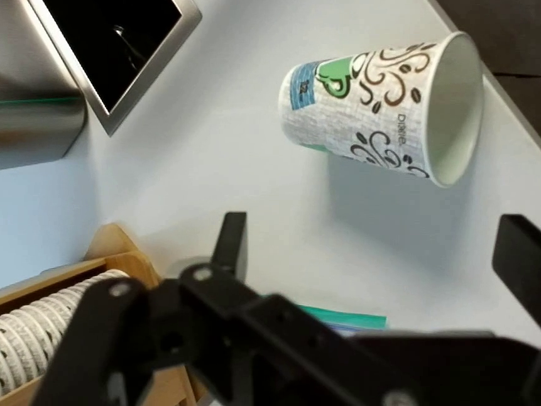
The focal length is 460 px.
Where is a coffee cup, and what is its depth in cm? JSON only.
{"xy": [372, 107], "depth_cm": 25.8}
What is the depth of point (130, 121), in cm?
49.3
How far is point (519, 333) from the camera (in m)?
0.316
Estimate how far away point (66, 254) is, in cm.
60.9
